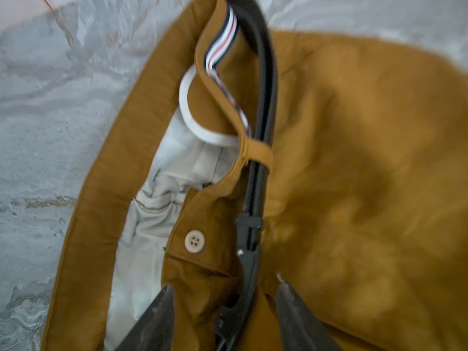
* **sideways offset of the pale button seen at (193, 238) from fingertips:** Left: 23 mm
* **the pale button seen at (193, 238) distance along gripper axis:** 46 mm
